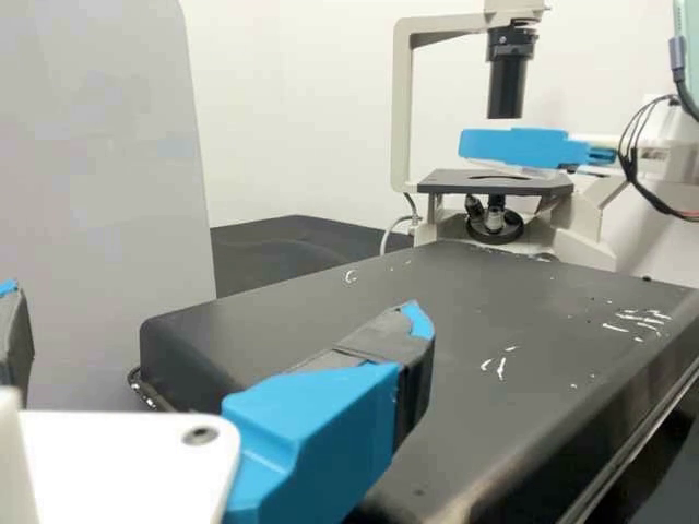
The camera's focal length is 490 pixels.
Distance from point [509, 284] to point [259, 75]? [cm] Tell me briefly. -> The estimated distance from point [509, 284] to point [259, 75] is 95.0 centimetres.
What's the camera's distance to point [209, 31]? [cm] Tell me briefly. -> The camera sees point [209, 31] at a depth of 106.0 centimetres.
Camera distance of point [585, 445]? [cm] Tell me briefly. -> Point [585, 445] appears at a camera distance of 22.4 centimetres.
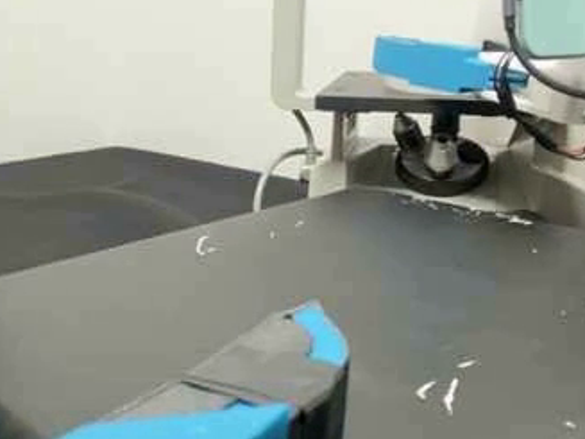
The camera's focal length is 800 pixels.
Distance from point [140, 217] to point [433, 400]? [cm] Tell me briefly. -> The estimated distance from point [140, 217] to point [433, 400] is 61.6 centimetres.
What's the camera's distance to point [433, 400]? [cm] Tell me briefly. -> The camera sees point [433, 400] at a depth of 25.8 centimetres.
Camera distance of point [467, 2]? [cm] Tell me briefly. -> Point [467, 2] appears at a camera distance of 91.2 centimetres.
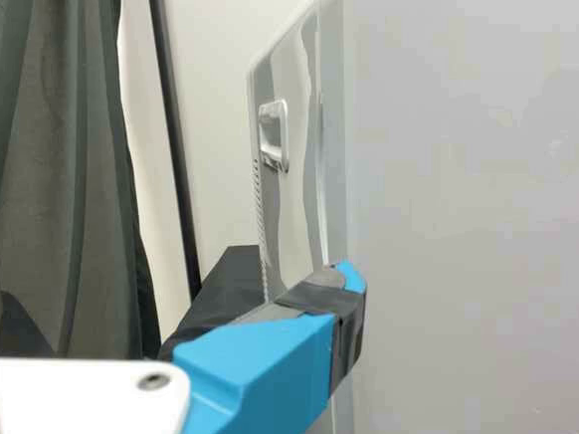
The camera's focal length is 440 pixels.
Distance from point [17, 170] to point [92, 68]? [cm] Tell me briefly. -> The estimated distance from point [17, 170] to point [92, 68] is 20.0 centimetres.
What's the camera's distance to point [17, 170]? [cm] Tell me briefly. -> The camera sees point [17, 170] at a depth of 57.5 centimetres.
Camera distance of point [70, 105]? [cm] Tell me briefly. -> Point [70, 105] appears at a camera distance of 63.1 centimetres.
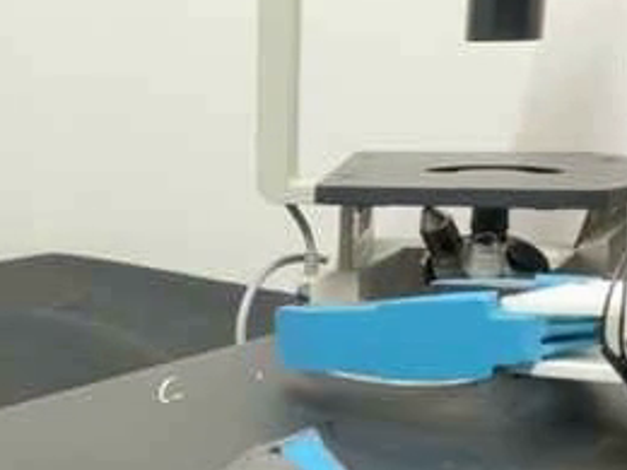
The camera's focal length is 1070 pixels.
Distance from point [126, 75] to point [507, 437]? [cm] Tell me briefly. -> The estimated distance from point [126, 75] to point [507, 437] is 86.2 centimetres.
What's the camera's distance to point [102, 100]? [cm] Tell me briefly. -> The camera sees point [102, 100] at a depth of 116.9 centimetres.
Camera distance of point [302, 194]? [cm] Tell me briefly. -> Point [302, 194] appears at a camera distance of 63.8 centimetres.
